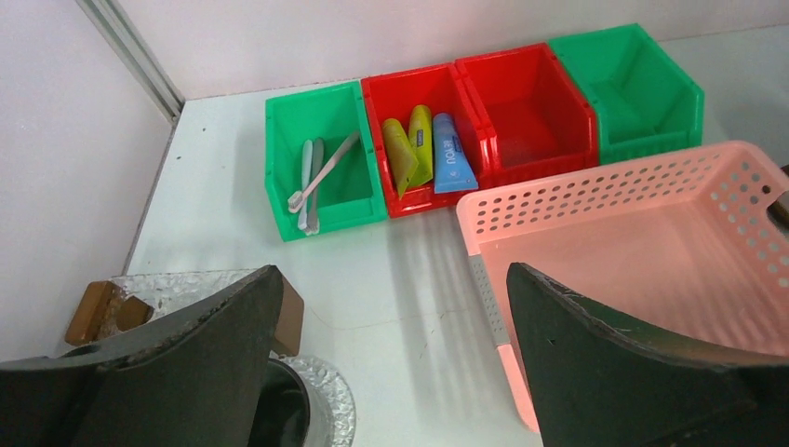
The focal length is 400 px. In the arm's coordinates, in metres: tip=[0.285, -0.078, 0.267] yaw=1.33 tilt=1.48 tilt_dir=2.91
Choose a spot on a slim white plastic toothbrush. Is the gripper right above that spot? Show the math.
Slim white plastic toothbrush: at (297, 200)
Where the gripper would land: (426, 407)
Error right in the image: about -0.126 m
Error up in the image: about 0.197 m
Image right, in the arm's axes = (cos(yaw), sin(yaw)) = (cos(1.33), sin(1.33)) = (0.238, 0.971)
Image up, in the arm's axes = (-sin(yaw), cos(yaw)) = (-0.971, 0.238)
Move = error right * image right + error up * image up = -0.126 * (0.238, 0.971) + 0.197 * (-0.971, 0.238) = (-0.221, -0.075) m
Target = tip + move = (0.285, -0.078) + (-0.221, -0.075) = (0.064, -0.153) m
Distance to move = sqrt((-0.221)^2 + (-0.075)^2) = 0.233 m
Lined up (within 0.02 m)? 0.233 >= 0.02, so no
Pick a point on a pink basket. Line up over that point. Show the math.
Pink basket: at (650, 230)
Where the gripper would land: (426, 407)
Error right in the image: about 0.255 m
Error up in the image: about 0.171 m
Image right, in the arm's axes = (cos(yaw), sin(yaw)) = (cos(1.33), sin(1.33)) = (0.238, 0.971)
Image up, in the arm's axes = (-sin(yaw), cos(yaw)) = (-0.971, 0.238)
Move = error right * image right + error up * image up = 0.255 * (0.238, 0.971) + 0.171 * (-0.971, 0.238) = (-0.105, 0.288) m
Target = tip + move = (0.285, -0.078) + (-0.105, 0.288) = (0.180, 0.210) m
Distance to move = sqrt((-0.105)^2 + 0.288^2) = 0.307 m
Lined up before the move (within 0.02 m)? 0.307 >= 0.02, so no
